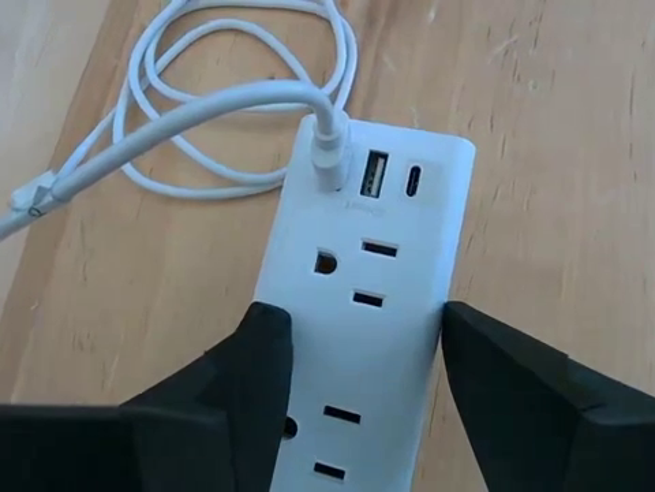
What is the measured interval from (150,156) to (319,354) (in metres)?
0.11

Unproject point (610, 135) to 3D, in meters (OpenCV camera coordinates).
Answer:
(0.095, -0.037, 0.149)

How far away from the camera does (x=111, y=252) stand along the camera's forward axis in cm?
15.9

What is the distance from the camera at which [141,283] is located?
0.15m

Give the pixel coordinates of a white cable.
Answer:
(201,110)

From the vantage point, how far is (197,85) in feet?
0.56

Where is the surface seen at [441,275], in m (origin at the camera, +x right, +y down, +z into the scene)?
(0.025, 0.007, 0.098)

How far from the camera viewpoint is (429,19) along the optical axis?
0.540 ft

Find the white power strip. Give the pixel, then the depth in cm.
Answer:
[365,260], 9.9 cm

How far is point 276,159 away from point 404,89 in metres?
0.05

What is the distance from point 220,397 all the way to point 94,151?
14.2 cm

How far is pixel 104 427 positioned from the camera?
34 mm

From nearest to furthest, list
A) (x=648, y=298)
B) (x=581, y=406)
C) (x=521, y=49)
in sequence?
(x=581, y=406) < (x=648, y=298) < (x=521, y=49)

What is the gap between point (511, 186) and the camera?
0.488 ft

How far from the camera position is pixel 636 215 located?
0.14 metres

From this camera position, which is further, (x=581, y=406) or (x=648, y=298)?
(x=648, y=298)

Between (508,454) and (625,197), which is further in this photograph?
(625,197)

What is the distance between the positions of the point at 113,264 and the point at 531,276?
14.3 centimetres

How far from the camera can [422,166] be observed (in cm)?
10.1
